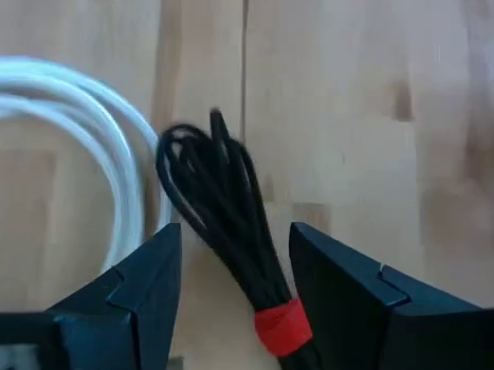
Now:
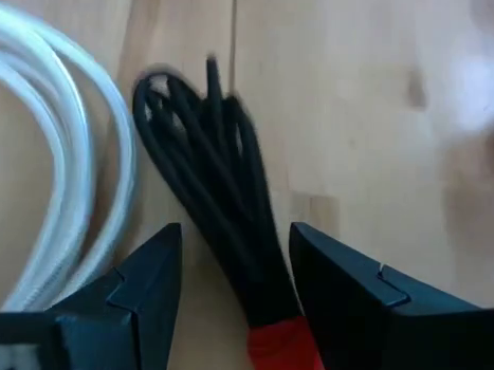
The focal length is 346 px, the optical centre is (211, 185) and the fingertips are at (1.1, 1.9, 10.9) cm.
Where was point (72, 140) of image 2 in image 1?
[123, 171]
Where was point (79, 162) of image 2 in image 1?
[131, 188]
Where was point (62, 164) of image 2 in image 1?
[118, 191]
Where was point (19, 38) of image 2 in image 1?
[72, 94]
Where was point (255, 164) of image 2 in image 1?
[251, 193]
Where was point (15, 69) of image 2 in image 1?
[72, 117]
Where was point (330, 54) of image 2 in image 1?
[327, 76]
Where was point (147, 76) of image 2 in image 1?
[169, 130]
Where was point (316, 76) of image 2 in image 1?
[314, 99]
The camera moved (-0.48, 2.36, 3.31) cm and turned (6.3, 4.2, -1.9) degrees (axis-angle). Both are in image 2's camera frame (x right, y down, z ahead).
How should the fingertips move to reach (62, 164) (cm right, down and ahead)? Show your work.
In image 1: (118, 191)
Lens distortion: small
With the camera's turn undone = (118, 191) rotated by (-6.3, -4.2, 1.9) degrees = (89, 226)
Disparity in y = 226 - 164 = 62 px
Pixels from centre = 226 - 185 = 41 px
Depth = (focal length * move down - pixels from centre * move ahead) / disparity = (346 * 2.36 - 41 * 3.31) / 62 = (816.56 - 135.71) / 62 = 680.85 / 62 = 11.0 cm
Right of the camera = (x - centre x) * depth / focal length = (62 - 211) * 11.0 / 346 = -4.7 cm
Down from the camera = (y - centre y) * depth / focal length = (164 - 185) * 11.0 / 346 = -0.7 cm
From the fingertips = (right, down, depth) - fingertips = (-4.7, -0.7, 11.0) - (1.1, 1.9, 10.9) = (-5.8, -2.6, 0.1) cm
Between the fingers? no
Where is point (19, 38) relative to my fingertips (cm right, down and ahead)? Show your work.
In image 1: (72, 94)
Lens distortion: small
With the camera's turn undone = (72, 94) rotated by (-6.3, -4.2, 1.9) degrees = (48, 126)
Disparity in y = 126 - 38 = 88 px
Pixels from centre = 126 - 185 = -59 px
Depth = (focal length * move down - pixels from centre * move ahead) / disparity = (346 * 2.36 - (-59) * 3.31) / 88 = (816.56 - (-195.29)) / 88 = 1011.85 / 88 = 11.5 cm
Right of the camera = (x - centre x) * depth / focal length = (19 - 211) * 11.5 / 346 = -6.4 cm
Down from the camera = (y - centre y) * depth / focal length = (38 - 185) * 11.5 / 346 = -4.9 cm
From the fingertips = (right, down, depth) - fingertips = (-6.4, -4.9, 11.5) - (1.1, 1.9, 10.9) = (-7.5, -6.8, 0.6) cm
Between the fingers? no
